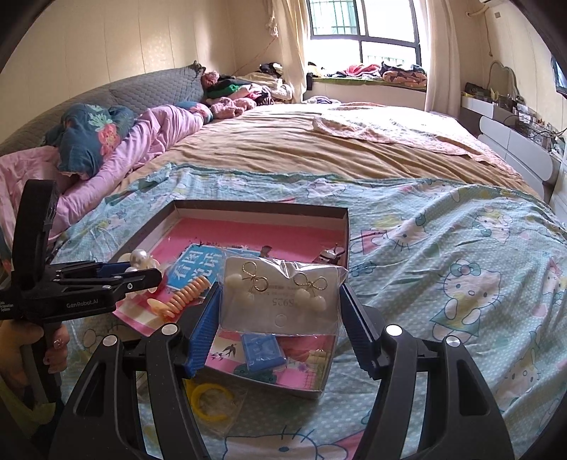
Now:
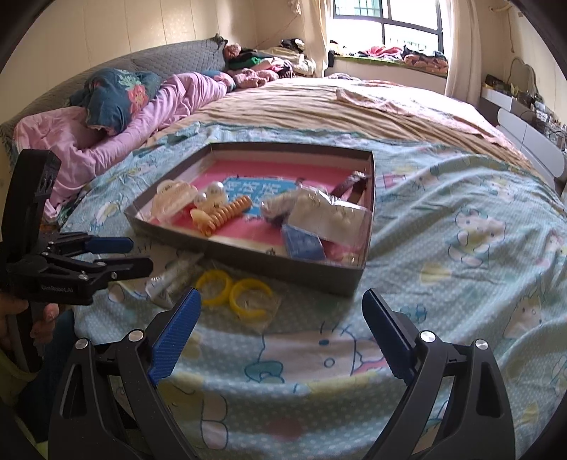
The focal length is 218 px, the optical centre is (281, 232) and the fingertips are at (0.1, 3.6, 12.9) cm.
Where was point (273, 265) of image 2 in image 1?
[228, 376]
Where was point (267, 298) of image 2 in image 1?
[228, 401]
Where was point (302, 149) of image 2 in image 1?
[269, 208]
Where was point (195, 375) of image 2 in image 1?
out of view
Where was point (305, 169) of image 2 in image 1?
[274, 230]
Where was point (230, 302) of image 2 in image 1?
[191, 405]
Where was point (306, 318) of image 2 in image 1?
[267, 422]
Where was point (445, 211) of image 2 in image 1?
[432, 277]
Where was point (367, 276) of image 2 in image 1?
[336, 374]
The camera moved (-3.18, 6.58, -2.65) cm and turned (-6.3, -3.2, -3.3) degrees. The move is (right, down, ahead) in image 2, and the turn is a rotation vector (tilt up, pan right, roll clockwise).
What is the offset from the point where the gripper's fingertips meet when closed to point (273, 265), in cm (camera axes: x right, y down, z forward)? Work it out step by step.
In image 1: (228, 376)
Lens distortion: too large to triangulate
Depth by eye ≈ 17.8 cm
Right of the camera = (x - centre x) * depth / focal length = (273 - 281) * 17.8 / 218 = -0.7 cm
Down from the camera = (y - centre y) * depth / focal length = (265 - 232) * 17.8 / 218 = 2.7 cm
From the fingertips = (right, down, depth) - fingertips = (-0.7, 2.7, 17.8) - (0.1, 3.6, 12.9) = (-0.8, -0.9, 4.9) cm
Between the fingers? no
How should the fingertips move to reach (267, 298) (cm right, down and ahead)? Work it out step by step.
In image 1: (228, 401)
Lens distortion: too large to triangulate
Depth by eye ≈ 18.2 cm
Right of the camera ≈ -1.2 cm
Down from the camera ≈ 5.7 cm
From the fingertips = (right, down, depth) - fingertips = (-1.2, 5.7, 18.2) - (0.1, 3.6, 12.9) = (-1.3, 2.1, 5.3) cm
Between the fingers? no
